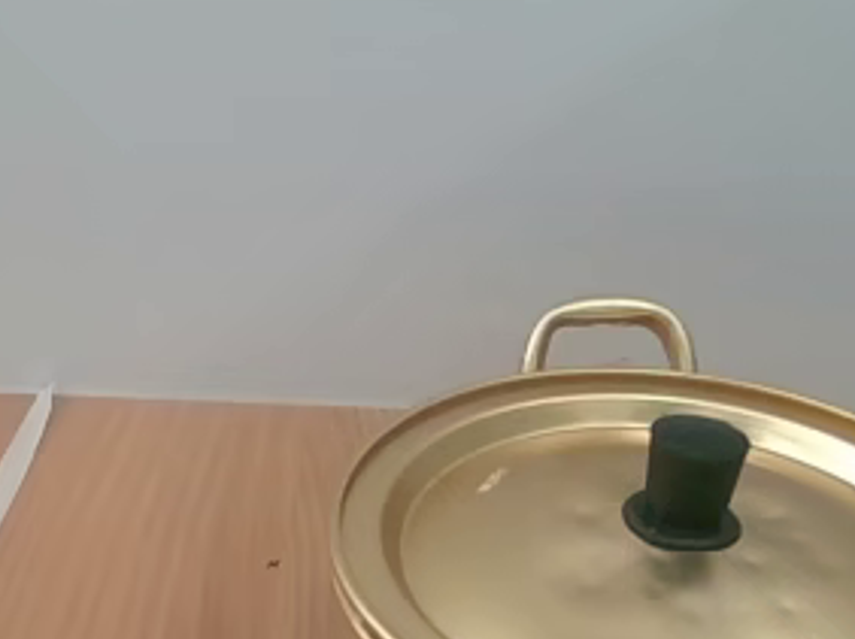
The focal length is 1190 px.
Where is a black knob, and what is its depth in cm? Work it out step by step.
Position in the image: (686, 483)
Edges: (676, 548), (694, 416)
Apparent size = √((694 - 676)² + (548 - 416)²) = 133 px
Real size ≈ 3.1 cm
Distance = focal length × real size / apparent size = 1190 × 3.1 / 133 = 27.7 cm
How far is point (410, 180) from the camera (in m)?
0.451
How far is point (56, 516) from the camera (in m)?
0.428
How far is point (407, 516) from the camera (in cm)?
30.0
